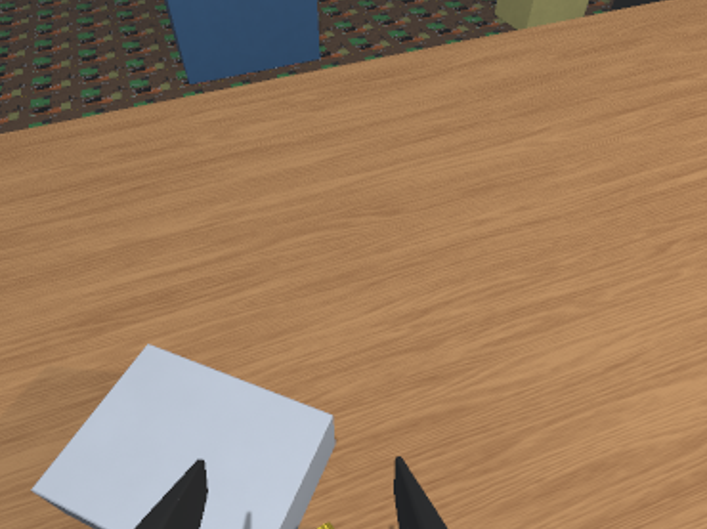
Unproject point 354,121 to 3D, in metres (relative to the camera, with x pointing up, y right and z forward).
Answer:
(0.149, 0.000, 0.535)

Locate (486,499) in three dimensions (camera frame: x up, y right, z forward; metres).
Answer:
(-0.131, 0.073, 0.267)

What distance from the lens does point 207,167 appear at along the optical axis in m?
0.481

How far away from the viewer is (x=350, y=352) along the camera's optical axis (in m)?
0.334

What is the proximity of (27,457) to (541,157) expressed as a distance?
1.572 feet

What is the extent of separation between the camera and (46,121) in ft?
7.193

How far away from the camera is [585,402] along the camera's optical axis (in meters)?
0.309

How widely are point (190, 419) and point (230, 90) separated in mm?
435

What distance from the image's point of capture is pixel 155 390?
26.8cm

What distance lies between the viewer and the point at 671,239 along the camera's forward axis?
0.410 metres

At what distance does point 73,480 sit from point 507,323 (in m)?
0.282

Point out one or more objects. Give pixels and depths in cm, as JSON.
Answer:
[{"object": "box", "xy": [165, 438], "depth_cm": 24.9}]

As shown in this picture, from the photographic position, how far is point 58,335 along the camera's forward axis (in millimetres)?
343

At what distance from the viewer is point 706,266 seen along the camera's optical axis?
0.389 meters
